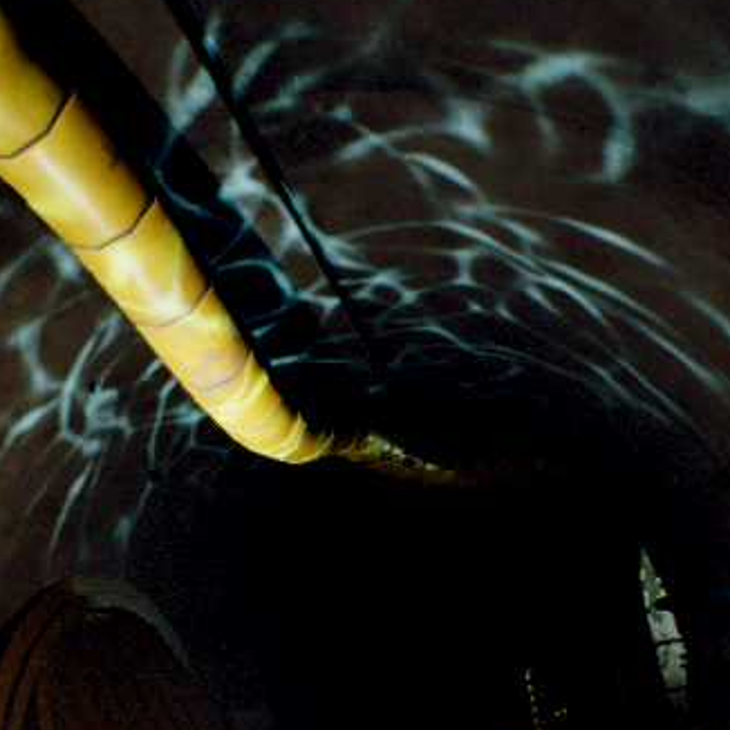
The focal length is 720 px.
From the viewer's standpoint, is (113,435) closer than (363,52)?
No

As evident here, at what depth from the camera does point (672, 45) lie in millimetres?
2264

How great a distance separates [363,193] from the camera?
373cm

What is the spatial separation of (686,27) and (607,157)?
67 cm

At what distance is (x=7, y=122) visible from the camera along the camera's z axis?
2.26 m

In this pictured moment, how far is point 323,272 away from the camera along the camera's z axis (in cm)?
425

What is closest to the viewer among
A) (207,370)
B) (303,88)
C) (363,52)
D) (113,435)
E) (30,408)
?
(363,52)

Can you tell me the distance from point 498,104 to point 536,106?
0.15m

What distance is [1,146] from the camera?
2.31 m

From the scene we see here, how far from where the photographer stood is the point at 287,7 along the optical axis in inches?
107

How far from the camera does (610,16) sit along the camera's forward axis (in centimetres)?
232

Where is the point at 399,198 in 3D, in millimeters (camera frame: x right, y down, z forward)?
(134, -757, 3722)

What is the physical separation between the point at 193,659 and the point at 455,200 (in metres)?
5.23

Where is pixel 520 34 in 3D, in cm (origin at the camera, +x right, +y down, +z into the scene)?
(45, -98, 256)

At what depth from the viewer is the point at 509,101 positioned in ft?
9.39

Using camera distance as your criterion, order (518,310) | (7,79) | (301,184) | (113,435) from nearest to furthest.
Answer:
(7,79) < (301,184) < (518,310) < (113,435)

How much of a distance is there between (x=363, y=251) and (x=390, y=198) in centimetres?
58

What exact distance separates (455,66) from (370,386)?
345cm

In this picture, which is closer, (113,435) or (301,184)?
(301,184)

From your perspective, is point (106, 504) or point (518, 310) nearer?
point (518, 310)

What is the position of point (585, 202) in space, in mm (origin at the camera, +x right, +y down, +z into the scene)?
(847, -600, 3168)

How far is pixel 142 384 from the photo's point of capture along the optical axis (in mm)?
4784

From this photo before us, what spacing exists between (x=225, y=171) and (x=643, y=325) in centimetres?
209
